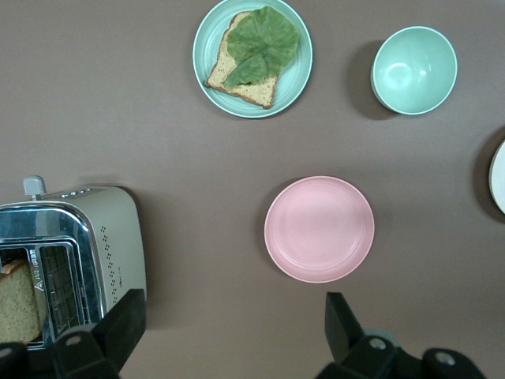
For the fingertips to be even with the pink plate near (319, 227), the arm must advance 40.6 centimeters.
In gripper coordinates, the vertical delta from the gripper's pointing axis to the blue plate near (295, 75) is 23.0 centimeters up.
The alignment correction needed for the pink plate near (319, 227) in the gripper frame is 13.1 centimeters right and 3.7 centimeters down.
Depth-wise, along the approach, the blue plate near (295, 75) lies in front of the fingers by 37.8 centimeters.
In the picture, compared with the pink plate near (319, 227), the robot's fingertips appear lower.
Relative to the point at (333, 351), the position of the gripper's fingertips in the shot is higher.
